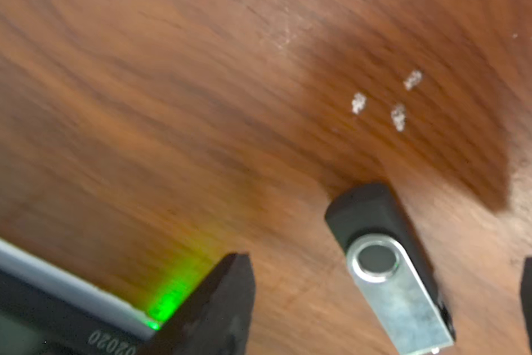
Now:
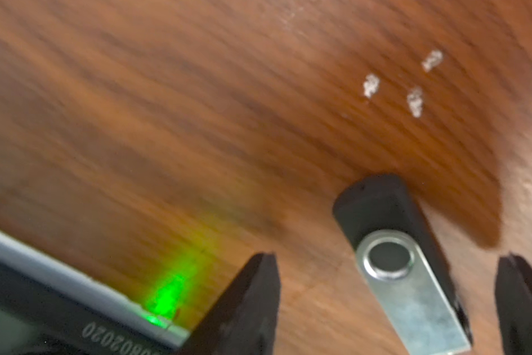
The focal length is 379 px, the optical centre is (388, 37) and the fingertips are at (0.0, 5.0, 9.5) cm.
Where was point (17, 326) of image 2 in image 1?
[27, 335]
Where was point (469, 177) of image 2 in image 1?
[447, 183]
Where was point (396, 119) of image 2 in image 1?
[382, 132]
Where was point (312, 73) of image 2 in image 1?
[305, 93]
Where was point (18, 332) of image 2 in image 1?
[28, 341]
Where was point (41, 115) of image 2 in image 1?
[55, 134]
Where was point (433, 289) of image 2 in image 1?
[417, 289]
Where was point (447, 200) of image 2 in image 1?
[429, 205]
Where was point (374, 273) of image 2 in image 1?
[363, 274]
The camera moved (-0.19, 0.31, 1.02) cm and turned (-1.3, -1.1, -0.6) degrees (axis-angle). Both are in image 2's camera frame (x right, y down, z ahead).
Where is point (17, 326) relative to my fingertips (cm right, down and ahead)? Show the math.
In image 1: (27, 335)
Lens distortion: small
With the camera's turn undone = (27, 335) rotated by (1.3, 1.1, 0.6) degrees = (44, 313)
Parallax in x = 44 - 17 = 27 px
Pixels from centre = 44 - 388 = -344 px
Depth = (focal length * move right - pixels from centre * move ahead) / parallax = (379 * (-0.19) - (-344) * 1.02) / 27 = (-72.01 - (-350.88)) / 27 = 278.87 / 27 = 10.3 cm
Right of the camera ~ -10.2 cm
Down from the camera ~ 7.4 cm
Offset = (right, down, depth) - fingertips = (-10.2, 7.4, 10.3) - (0.0, 5.0, 9.5) = (-10.2, 2.4, 0.8) cm
Between the fingers? no
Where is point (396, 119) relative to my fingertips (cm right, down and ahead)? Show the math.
In image 1: (382, 132)
Lens distortion: small
With the camera's turn undone = (382, 132) rotated by (1.3, 1.1, 0.6) degrees = (388, 123)
Parallax in x = 388 - 396 = -8 px, too small to triangulate
Estimated depth ~ 8.9 cm
Right of the camera = (x - centre x) * depth / focal length = (396 - 388) * 8.9 / 379 = 0.2 cm
Down from the camera = (y - centre y) * depth / focal length = (119 - 37) * 8.9 / 379 = 1.9 cm
Offset = (right, down, depth) - fingertips = (0.2, 1.9, 8.9) - (0.0, 5.0, 9.5) = (0.2, -3.1, -0.6) cm
Between the fingers? no
